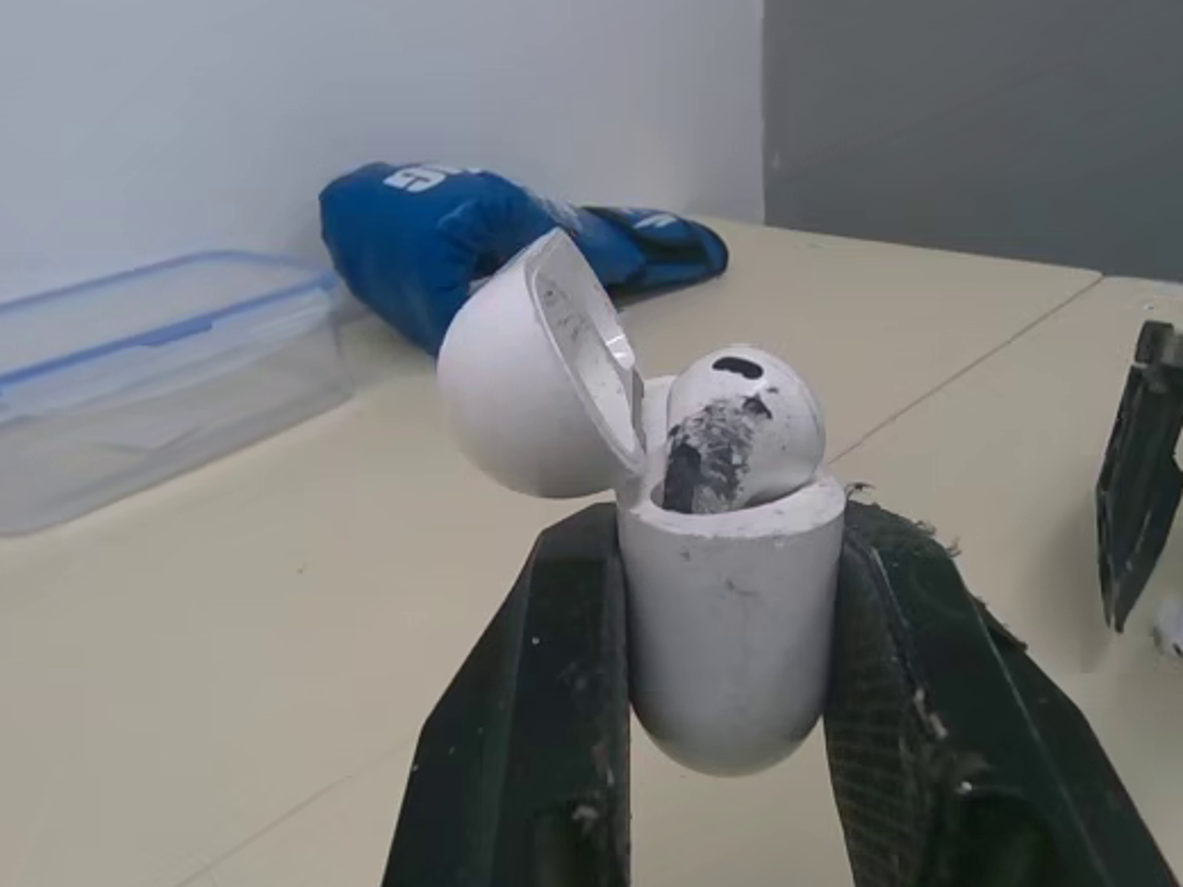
For my depth test, please say which of the lid at <76, 317> and the earbud at <747, 433> is the farther object.
Answer:
The lid.
Before the grasp: does the earbud at <747, 433> fit within a 1 inch grip aperture? Write 1 for yes and 0 for no.
Answer:
1
